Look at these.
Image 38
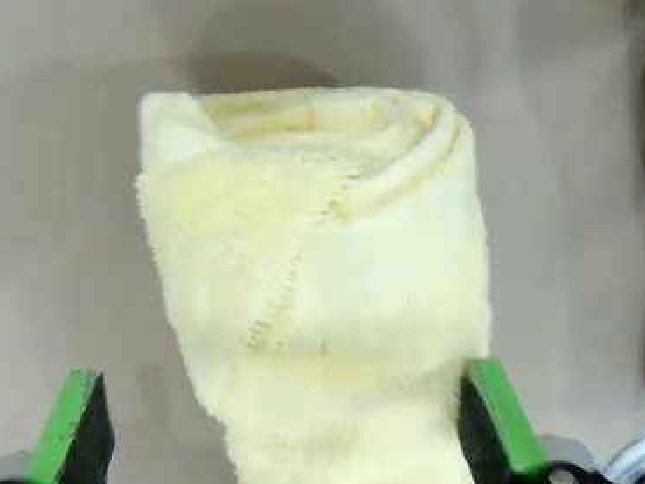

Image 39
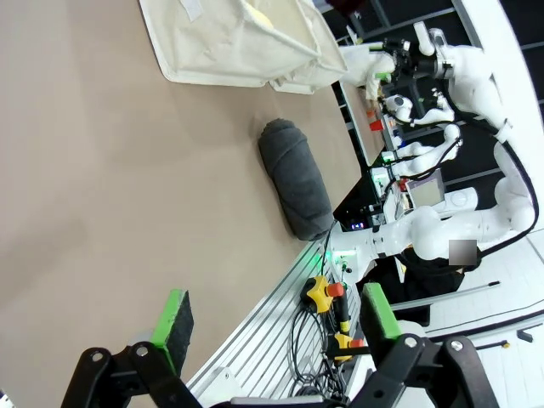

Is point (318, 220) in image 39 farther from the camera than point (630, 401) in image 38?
yes
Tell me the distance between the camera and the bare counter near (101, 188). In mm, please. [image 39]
247
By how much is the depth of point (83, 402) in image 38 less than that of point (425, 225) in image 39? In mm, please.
753
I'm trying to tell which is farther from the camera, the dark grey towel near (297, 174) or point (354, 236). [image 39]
point (354, 236)
